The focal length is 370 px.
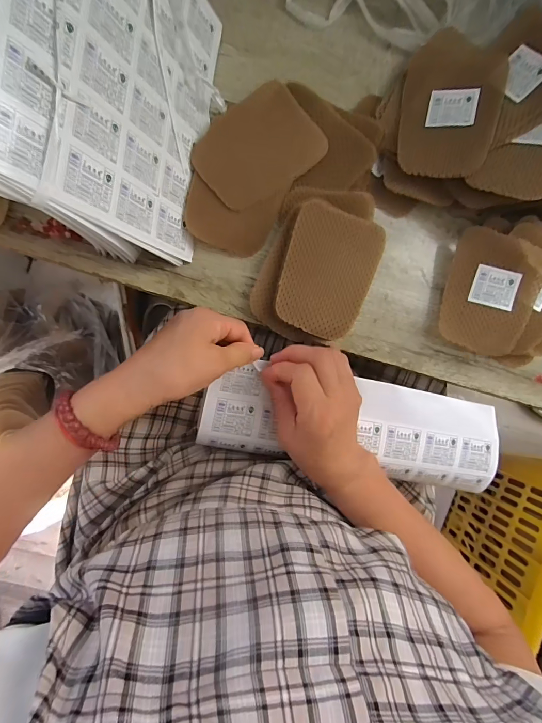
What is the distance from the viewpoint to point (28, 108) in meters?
0.233

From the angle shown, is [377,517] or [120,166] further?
[377,517]

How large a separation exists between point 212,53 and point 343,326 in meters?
0.317

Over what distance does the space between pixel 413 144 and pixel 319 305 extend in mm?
198

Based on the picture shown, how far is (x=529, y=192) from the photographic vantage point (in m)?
0.353

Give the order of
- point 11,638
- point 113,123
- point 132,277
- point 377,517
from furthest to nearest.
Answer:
point 132,277
point 377,517
point 113,123
point 11,638

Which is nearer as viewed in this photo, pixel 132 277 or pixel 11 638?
pixel 11 638

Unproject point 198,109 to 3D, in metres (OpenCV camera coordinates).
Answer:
(-0.073, -0.255, 0.370)

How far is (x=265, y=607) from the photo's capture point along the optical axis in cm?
19.3

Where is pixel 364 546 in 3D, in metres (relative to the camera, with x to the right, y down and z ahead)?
(0.068, 0.135, 0.266)

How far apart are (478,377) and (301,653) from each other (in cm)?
35.4

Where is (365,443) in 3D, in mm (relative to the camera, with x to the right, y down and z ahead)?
(98, 85, 377)

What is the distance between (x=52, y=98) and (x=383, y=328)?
0.347 metres

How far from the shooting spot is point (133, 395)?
0.259 metres

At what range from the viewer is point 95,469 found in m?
0.385

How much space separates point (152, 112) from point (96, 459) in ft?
1.113

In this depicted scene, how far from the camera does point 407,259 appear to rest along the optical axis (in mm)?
413

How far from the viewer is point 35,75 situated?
234 millimetres

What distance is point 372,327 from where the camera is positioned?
409 millimetres

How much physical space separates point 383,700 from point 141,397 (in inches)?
8.54

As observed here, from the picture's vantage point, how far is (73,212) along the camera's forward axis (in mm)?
273

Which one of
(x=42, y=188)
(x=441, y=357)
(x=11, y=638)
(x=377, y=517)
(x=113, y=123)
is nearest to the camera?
(x=11, y=638)
